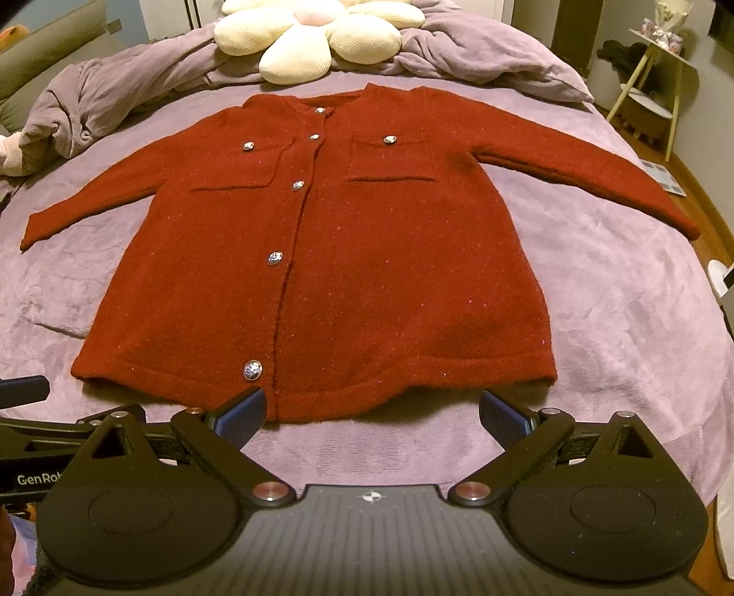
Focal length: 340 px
Determine the additional camera distance of the flower-shaped cushion near (316, 41) over point (311, 333).
a. 19.8 centimetres b. 31.3 centimetres
b.
Is point (449, 361) more distant from the camera than 60 centimetres?
a. No b. Yes
a.
Pick the farther one: point (221, 56) or point (335, 181).
a. point (221, 56) b. point (335, 181)
a.
